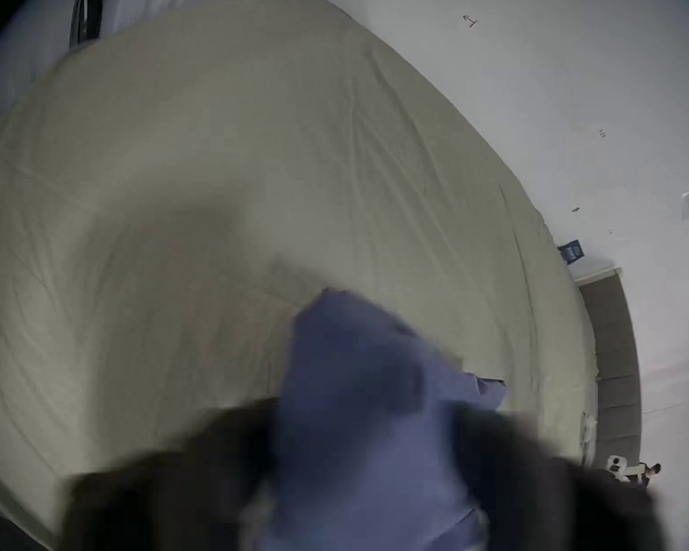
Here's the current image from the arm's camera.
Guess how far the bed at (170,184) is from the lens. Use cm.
Somewhere near 13.9 cm.
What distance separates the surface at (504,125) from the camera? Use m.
Approximately 0.721 m.
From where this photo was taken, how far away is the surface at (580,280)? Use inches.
It's 44.9 in away.
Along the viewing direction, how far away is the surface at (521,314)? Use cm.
That's 37.2 cm.
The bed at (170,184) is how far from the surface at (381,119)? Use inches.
They're about 11.3 in apart.
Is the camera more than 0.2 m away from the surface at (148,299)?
No
